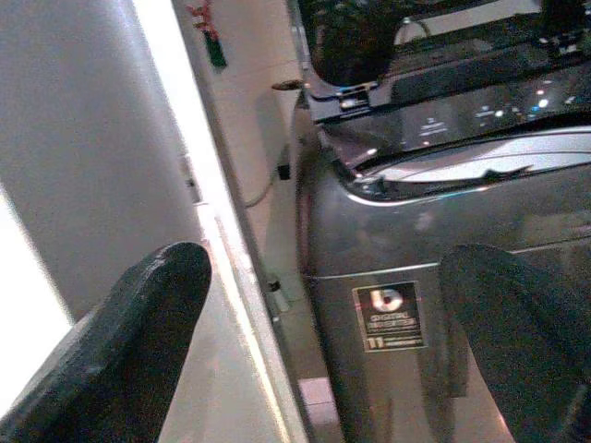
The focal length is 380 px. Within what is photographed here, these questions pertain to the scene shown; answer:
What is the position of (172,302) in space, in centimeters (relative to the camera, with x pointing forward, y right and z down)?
(8.0, -2.7, 1.7)

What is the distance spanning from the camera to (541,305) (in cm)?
6.8

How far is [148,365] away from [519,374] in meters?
0.07

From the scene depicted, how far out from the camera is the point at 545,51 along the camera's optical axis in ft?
1.66

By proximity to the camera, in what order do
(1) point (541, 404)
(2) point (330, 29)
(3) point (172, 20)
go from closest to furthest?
1. (1) point (541, 404)
2. (3) point (172, 20)
3. (2) point (330, 29)

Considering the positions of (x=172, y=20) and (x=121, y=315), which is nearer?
(x=121, y=315)

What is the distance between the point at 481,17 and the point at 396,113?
174 millimetres

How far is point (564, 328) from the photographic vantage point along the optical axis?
0.207 ft

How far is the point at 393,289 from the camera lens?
0.871 ft

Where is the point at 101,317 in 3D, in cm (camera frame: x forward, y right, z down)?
(6.6, -3.5, 1.7)

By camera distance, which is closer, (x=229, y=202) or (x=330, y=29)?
(x=229, y=202)

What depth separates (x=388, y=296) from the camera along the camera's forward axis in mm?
267

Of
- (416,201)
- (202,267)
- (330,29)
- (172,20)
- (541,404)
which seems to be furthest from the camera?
(330,29)

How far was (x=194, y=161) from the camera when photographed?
205 millimetres

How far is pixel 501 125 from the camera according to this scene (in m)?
0.55

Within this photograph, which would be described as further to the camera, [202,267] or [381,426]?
[381,426]

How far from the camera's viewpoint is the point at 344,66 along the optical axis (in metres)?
0.50

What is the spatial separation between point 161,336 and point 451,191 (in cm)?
21.5

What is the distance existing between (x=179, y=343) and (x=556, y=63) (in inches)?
24.23

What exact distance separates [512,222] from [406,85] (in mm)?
331

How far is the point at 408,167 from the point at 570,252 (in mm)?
338

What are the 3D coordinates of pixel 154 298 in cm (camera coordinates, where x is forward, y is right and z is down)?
(7.3, -2.8, 1.5)

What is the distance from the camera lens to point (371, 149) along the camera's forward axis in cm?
54.1
